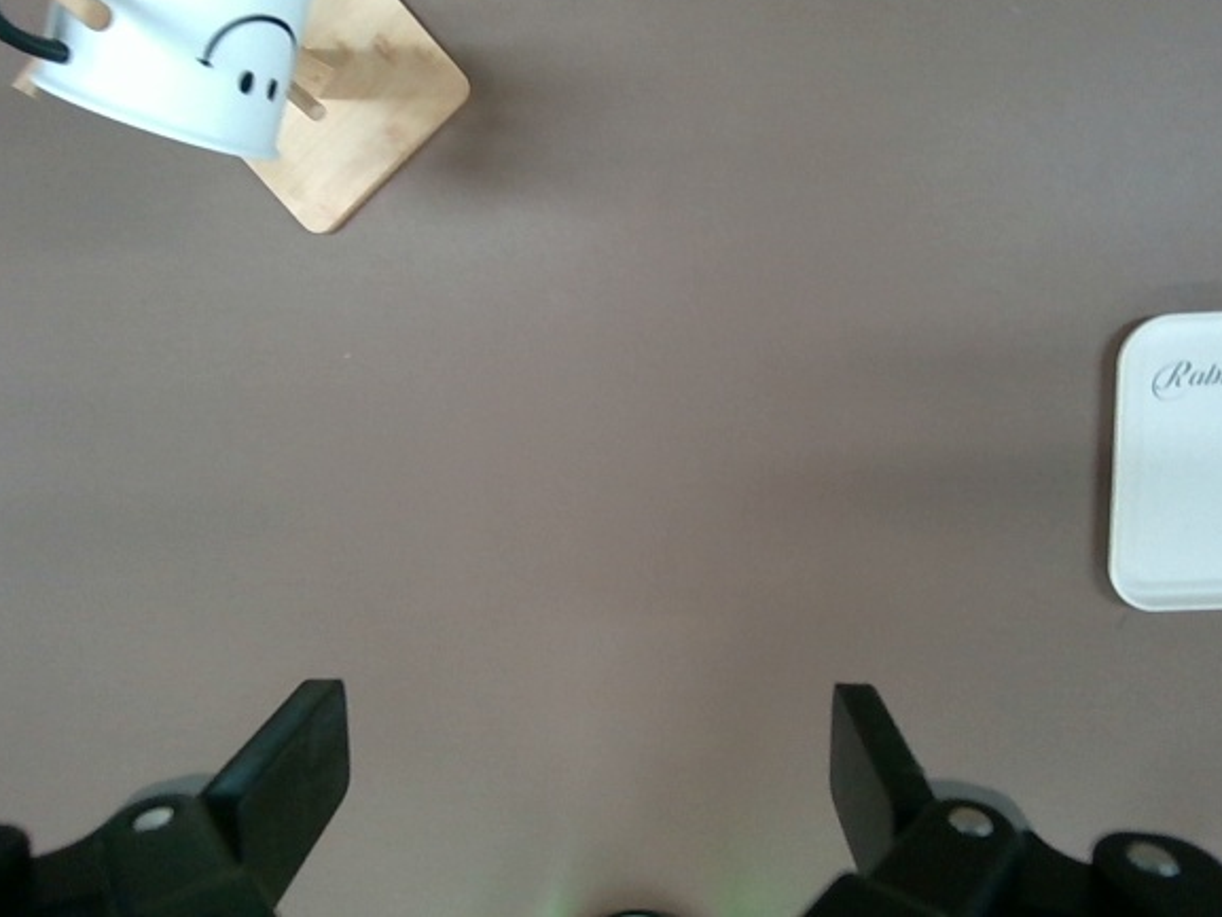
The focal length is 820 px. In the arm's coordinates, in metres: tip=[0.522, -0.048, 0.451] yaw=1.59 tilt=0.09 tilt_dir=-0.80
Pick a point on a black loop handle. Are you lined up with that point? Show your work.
Black loop handle: pixel (7, 28)
Spot straight below the gripper: (669, 408)
Gap right in the picture ~ -0.240 m
Gap up in the picture ~ 0.191 m
Picture right, in the arm's axes = (cos(yaw), sin(yaw)) = (cos(1.59), sin(1.59)) = (-0.019, 1.000)
Picture up, in the arm's axes = (-sin(yaw), cos(yaw)) = (-1.000, -0.019)
Move = gap right * picture right + gap up * picture up = -0.240 * (-0.019, 1.000) + 0.191 * (-1.000, -0.019) = (-0.186, -0.244) m
Goal = tip + move = (0.522, -0.048) + (-0.186, -0.244) = (0.336, -0.292) m
Distance to move = sqrt((-0.186)**2 + (-0.244)**2) = 0.307 m
Lined up (within 0.02 m)? 0.307 >= 0.02, so no
